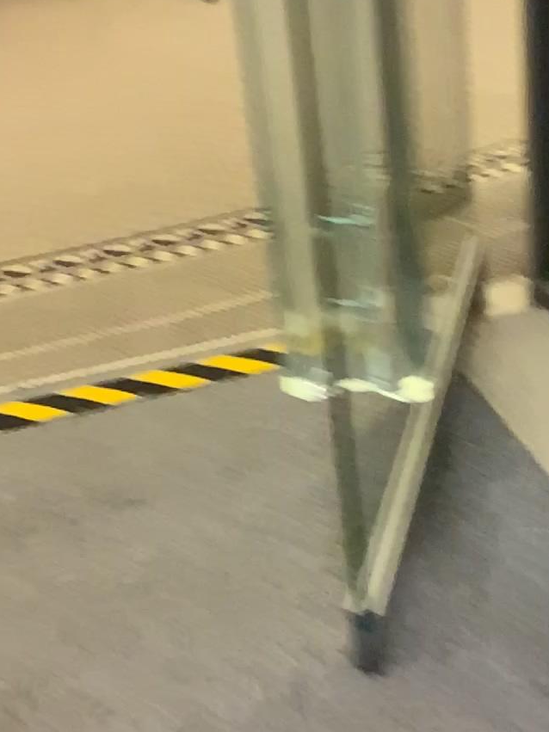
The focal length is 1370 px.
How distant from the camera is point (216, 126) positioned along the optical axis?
4.18 meters

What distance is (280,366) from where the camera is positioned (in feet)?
9.11

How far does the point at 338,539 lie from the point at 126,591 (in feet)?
1.14

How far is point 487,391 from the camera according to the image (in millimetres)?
2623

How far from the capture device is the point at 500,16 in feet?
9.75

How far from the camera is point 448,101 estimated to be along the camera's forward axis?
10.1ft

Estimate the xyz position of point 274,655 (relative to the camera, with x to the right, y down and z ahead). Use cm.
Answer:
(0, 42, 202)

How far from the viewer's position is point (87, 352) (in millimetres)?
2959

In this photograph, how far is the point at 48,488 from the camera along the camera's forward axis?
250 cm

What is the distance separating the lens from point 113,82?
187 inches

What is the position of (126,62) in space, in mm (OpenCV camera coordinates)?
(-532, -1094, 4946)

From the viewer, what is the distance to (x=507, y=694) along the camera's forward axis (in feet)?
6.16

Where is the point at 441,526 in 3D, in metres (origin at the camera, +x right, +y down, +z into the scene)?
(0.27, 0.26, 2.23)
